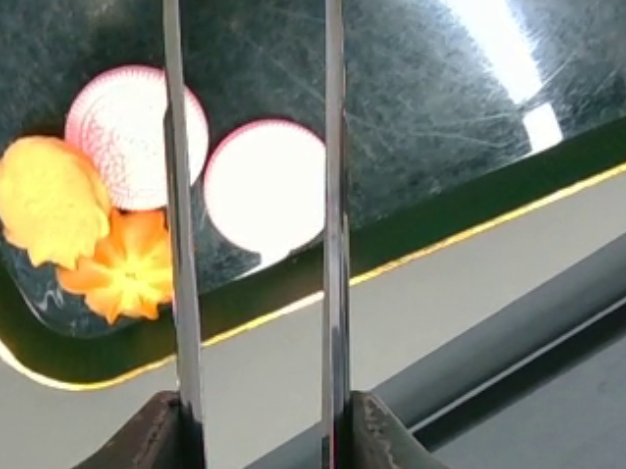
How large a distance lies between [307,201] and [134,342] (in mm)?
78

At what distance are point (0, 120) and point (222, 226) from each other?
0.078m

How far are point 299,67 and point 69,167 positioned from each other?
80 mm

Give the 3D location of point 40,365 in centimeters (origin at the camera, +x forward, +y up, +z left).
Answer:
(25.1, -4.4, 9.2)

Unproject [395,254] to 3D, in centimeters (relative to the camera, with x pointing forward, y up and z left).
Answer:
(26.2, -0.7, -2.7)

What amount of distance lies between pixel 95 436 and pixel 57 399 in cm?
2.2

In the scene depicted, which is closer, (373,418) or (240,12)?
(373,418)

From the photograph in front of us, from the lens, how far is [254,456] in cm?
30.1

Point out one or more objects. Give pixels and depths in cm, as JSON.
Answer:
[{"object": "pink cookie", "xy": [265, 189], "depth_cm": 25.7}]

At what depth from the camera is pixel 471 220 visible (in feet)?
0.868

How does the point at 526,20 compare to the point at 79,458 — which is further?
the point at 79,458

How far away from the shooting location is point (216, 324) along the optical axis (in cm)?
26.1

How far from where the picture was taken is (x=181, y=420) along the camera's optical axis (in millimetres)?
129

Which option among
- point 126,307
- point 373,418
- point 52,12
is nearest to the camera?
point 373,418

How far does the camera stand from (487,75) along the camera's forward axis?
0.266 meters

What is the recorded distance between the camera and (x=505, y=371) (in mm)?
325

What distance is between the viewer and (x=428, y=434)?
32.1 cm

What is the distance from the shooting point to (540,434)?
0.322 metres
